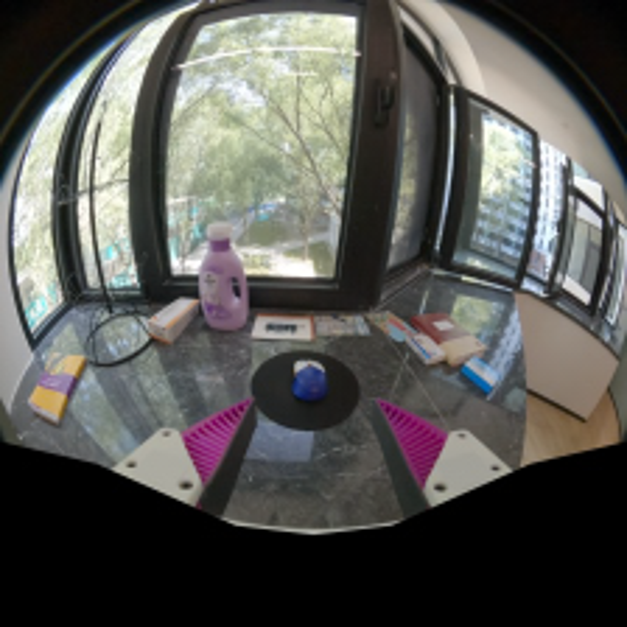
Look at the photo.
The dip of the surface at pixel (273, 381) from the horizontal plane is 1°.
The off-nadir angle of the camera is 60°.
